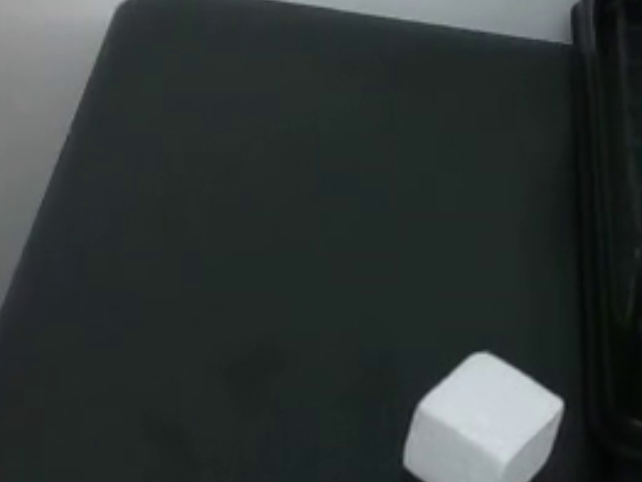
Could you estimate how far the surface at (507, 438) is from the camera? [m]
0.432 m

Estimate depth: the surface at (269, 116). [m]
0.623 m

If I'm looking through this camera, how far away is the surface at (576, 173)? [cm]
61.1 cm

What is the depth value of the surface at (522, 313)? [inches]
20.8 in

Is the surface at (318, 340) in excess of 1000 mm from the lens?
No

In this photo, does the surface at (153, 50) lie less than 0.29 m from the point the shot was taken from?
No

